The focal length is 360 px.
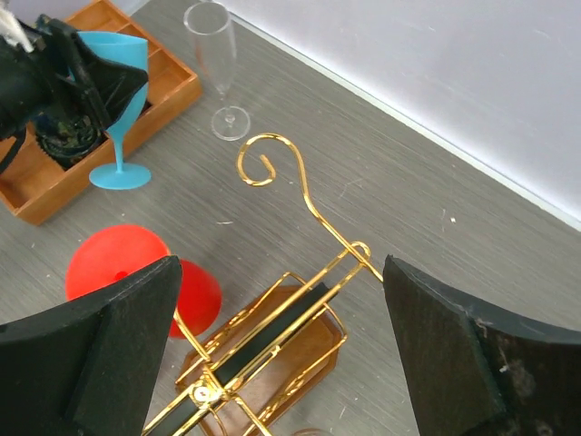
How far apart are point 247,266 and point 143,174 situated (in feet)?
0.63

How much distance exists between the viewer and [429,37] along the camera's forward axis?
49.7 centimetres

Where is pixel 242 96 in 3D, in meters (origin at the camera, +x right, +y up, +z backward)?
(-0.076, 0.222, -0.630)

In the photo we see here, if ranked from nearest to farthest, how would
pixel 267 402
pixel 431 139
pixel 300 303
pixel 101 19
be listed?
pixel 300 303 → pixel 267 402 → pixel 431 139 → pixel 101 19

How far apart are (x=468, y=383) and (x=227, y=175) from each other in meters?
0.53

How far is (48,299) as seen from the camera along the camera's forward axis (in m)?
0.51

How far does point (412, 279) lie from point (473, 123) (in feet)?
1.78

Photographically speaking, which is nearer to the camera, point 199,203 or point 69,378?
point 69,378

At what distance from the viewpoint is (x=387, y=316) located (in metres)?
0.51

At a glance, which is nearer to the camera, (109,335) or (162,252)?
(109,335)

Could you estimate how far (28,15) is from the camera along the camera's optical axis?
59.9 centimetres

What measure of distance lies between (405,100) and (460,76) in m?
0.11

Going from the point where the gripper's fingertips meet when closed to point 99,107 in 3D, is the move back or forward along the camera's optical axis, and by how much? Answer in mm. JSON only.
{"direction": "forward", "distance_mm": 183}

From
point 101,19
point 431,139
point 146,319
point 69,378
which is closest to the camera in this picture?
point 69,378

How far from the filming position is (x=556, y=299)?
518mm

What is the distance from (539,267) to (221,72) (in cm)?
54.4

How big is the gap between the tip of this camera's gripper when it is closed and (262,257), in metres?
0.39

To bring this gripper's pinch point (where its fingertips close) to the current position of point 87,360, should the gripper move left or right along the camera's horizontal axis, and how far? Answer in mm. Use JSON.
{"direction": "left", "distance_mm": 43}

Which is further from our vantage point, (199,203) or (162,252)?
(199,203)

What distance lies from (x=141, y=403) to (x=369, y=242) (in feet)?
1.53

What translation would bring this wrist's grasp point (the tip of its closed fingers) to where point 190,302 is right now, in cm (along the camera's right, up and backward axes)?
(-9.0, -5.9, -19.4)

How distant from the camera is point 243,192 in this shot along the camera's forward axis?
0.57 metres

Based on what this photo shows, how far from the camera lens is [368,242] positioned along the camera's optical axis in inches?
21.41

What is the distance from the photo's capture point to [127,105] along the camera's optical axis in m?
0.38

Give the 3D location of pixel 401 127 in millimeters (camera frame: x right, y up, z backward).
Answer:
(200, 163, -613)

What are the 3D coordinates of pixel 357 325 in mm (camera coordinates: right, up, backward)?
(101, -146, -502)

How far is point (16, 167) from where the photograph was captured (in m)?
0.55
